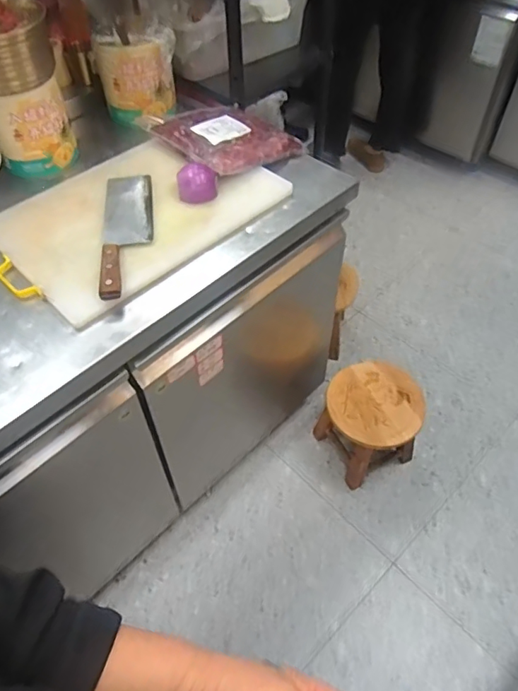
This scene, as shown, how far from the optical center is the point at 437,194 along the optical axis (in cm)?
229.6

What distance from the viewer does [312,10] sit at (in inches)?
50.00

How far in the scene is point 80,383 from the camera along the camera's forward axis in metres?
0.737

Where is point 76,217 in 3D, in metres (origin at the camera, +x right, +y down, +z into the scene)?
(-0.315, -0.221, 0.887)

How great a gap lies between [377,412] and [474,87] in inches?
61.00

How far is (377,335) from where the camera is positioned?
1.817 meters

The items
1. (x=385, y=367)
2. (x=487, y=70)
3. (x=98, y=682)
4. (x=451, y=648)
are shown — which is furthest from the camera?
(x=487, y=70)

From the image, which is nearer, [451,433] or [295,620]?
[295,620]

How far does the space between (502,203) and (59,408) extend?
7.025 feet

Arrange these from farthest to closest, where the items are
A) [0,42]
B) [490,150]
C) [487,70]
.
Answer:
[490,150]
[487,70]
[0,42]

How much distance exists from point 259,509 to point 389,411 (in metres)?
0.441

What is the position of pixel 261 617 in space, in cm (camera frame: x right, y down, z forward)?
(0.5, 64.9, 126.3)

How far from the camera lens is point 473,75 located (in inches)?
83.01

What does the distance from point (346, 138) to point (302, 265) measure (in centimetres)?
152.5

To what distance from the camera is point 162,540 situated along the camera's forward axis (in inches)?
53.91

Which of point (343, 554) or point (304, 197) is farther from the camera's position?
point (343, 554)

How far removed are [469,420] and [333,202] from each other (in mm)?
945

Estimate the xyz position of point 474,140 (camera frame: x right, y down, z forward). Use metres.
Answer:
(0.919, -0.876, 2.222)

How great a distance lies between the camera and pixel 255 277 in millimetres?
907

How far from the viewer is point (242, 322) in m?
1.192

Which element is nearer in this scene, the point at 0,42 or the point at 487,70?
the point at 0,42

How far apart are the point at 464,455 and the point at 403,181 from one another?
1317 mm

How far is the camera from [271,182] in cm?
96.7
